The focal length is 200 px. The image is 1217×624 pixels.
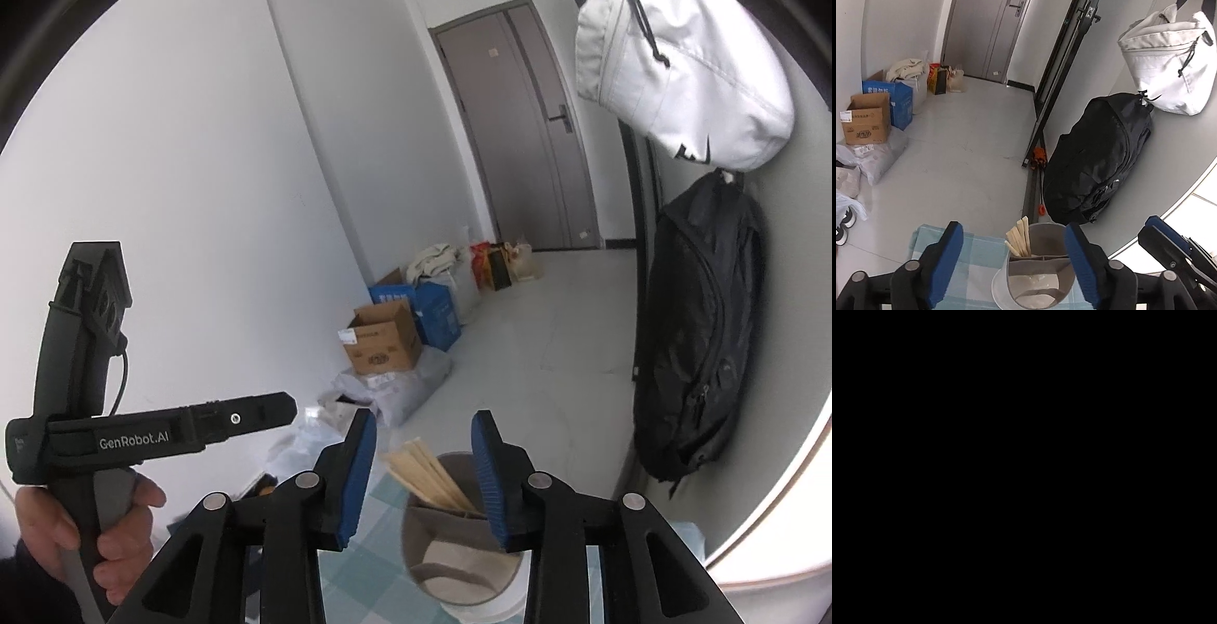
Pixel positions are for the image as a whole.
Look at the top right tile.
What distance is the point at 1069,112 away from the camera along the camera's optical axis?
113.7cm

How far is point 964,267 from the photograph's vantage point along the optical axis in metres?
0.32

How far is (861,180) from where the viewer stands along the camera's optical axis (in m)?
0.76

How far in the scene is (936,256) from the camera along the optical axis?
7.7 centimetres

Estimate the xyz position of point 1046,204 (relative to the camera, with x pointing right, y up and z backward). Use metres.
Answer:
(0.072, -0.176, -0.684)

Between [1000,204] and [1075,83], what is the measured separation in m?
0.82

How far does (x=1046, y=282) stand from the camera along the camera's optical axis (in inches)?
10.68

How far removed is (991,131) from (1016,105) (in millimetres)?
630

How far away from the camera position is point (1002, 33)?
6.448ft

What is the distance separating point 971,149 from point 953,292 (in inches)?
40.43

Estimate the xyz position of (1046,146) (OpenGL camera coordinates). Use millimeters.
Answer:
(144, 63, -1422)

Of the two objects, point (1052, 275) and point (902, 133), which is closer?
point (1052, 275)

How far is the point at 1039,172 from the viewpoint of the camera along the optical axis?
1217 mm

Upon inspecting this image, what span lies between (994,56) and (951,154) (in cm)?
156.0

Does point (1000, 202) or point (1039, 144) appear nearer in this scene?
point (1000, 202)

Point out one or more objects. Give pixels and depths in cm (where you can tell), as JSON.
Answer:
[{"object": "white bag", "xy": [1170, 65]}, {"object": "backpack", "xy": [1096, 158], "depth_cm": 48.4}, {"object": "holder", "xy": [1034, 274], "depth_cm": 27.6}, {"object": "checked cloth", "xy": [968, 308], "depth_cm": 26.1}, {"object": "door", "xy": [996, 17], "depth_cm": 182.6}]

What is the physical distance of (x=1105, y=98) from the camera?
513 millimetres

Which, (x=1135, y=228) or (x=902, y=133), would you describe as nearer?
(x=1135, y=228)
